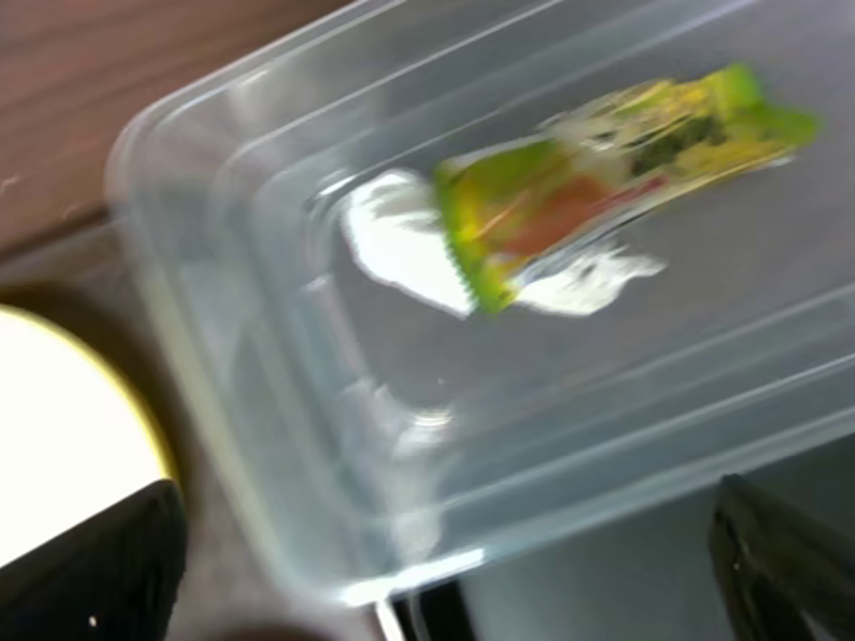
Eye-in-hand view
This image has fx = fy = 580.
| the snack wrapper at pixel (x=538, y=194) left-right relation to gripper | right |
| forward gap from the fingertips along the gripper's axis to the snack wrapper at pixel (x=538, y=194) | 12.2 centimeters |
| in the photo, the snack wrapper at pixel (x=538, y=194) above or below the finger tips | above |
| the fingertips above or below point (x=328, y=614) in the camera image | above |
